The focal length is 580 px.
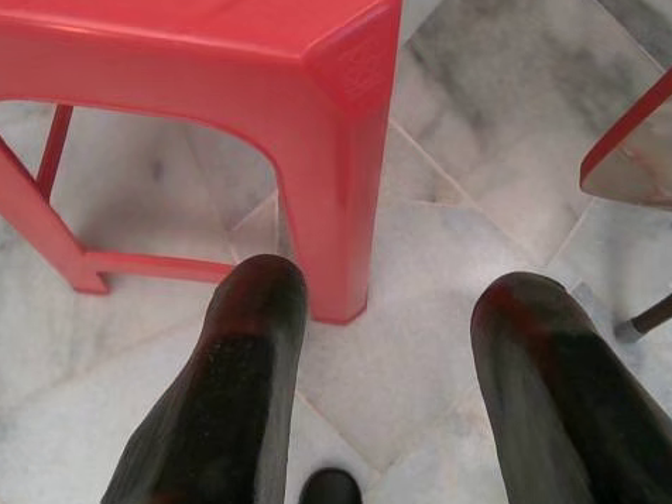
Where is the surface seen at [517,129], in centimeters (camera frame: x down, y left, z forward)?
(-16.0, -23.7, 74.9)

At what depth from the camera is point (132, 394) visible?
634 millimetres

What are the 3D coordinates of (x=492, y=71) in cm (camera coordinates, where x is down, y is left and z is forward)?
(-24.2, -20.9, 77.2)

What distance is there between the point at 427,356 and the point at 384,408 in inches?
3.06

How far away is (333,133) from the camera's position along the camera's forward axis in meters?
0.276

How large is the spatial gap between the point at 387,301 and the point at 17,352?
0.420 meters

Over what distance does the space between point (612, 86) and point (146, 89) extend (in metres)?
0.705

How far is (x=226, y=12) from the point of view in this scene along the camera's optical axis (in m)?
0.237

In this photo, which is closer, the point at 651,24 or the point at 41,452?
the point at 41,452

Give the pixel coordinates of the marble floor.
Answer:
(456, 346)

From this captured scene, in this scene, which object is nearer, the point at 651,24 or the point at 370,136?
the point at 370,136

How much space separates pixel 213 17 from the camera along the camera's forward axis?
0.236 m

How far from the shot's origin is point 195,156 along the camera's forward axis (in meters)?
0.706

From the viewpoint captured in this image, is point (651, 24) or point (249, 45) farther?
point (651, 24)

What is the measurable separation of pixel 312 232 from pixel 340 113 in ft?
0.482

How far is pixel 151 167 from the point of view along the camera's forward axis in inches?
27.61

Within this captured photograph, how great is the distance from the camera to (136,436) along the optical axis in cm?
6.6

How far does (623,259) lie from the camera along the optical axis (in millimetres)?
709
